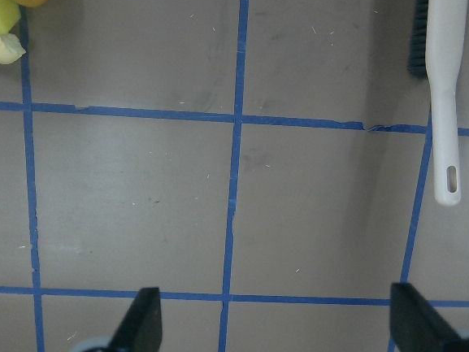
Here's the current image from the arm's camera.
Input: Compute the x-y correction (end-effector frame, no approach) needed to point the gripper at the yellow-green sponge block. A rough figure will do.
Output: Left 10in, then up 7in.
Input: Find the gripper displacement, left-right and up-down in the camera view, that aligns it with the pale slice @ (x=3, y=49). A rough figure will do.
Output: Left 11in, then up 6in.
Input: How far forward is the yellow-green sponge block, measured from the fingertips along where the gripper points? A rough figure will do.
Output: 10in.
